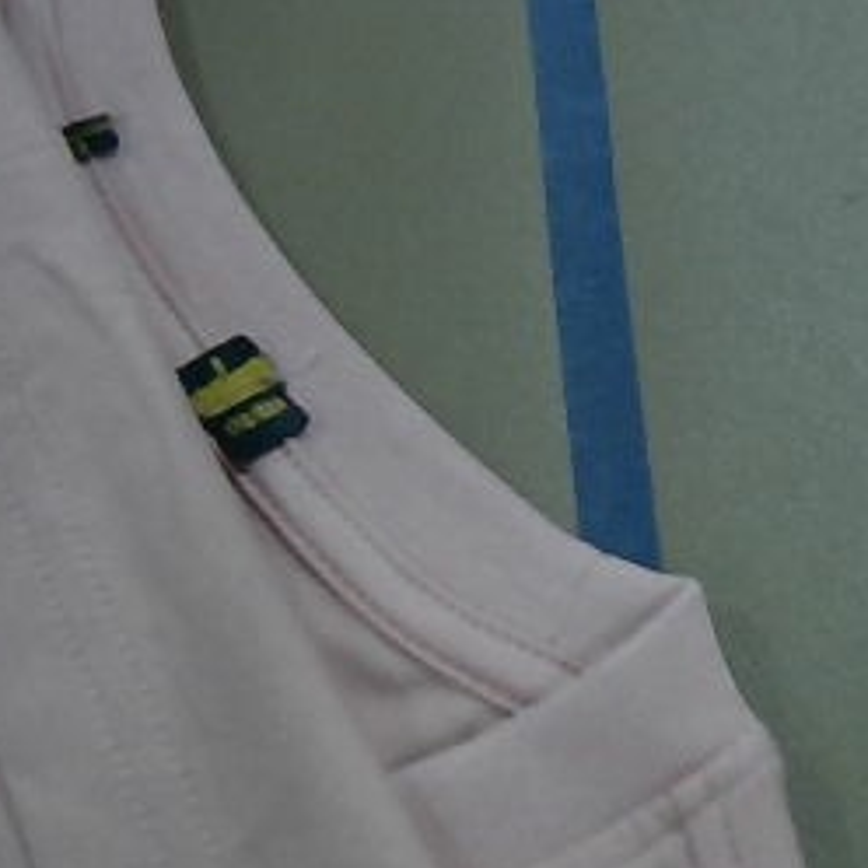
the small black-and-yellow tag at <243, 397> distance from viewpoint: 21 cm
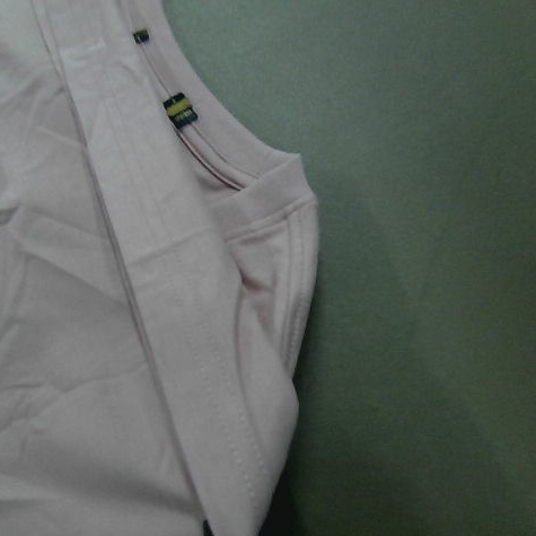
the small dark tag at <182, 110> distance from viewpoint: 25 cm
